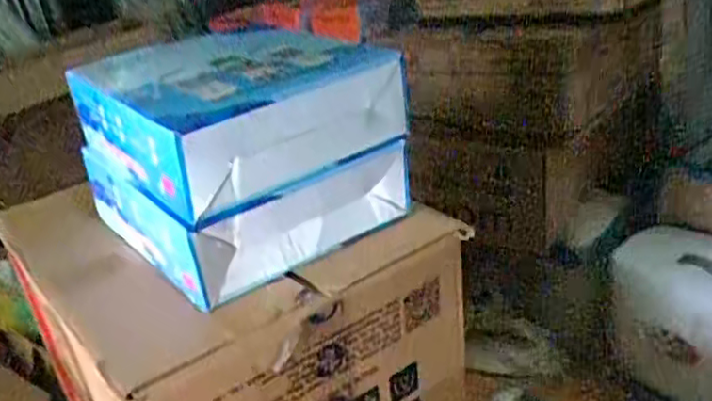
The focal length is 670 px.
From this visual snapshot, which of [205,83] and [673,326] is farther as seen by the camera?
[673,326]

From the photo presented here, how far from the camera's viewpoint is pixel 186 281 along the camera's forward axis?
0.55m

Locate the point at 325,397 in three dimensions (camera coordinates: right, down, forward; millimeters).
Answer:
(-26, 170, 577)

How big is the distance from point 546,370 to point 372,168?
107.4 cm

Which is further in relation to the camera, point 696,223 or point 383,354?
point 696,223

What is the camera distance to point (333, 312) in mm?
542

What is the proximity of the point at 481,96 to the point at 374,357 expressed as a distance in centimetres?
24.6

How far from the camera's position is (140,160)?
56.6 centimetres

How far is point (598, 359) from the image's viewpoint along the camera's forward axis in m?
1.44

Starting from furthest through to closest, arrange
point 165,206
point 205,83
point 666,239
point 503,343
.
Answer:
point 503,343 > point 666,239 > point 205,83 > point 165,206

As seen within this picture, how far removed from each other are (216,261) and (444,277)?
0.21 metres

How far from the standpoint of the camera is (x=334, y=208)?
0.61 m

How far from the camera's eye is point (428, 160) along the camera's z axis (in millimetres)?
678

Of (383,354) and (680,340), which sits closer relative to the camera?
(383,354)

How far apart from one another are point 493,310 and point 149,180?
0.99m

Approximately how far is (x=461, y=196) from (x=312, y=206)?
21.4 centimetres

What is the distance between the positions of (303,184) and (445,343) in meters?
0.22

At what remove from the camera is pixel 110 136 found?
2.047 ft

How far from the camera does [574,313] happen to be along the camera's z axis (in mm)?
1383

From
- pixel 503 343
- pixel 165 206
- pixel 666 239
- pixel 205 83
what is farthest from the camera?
pixel 503 343

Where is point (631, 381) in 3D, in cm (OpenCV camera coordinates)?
(56.4, 37.1, 137.5)

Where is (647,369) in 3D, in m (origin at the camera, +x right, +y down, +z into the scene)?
(0.585, 0.339, 1.347)

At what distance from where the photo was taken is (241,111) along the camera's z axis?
584mm
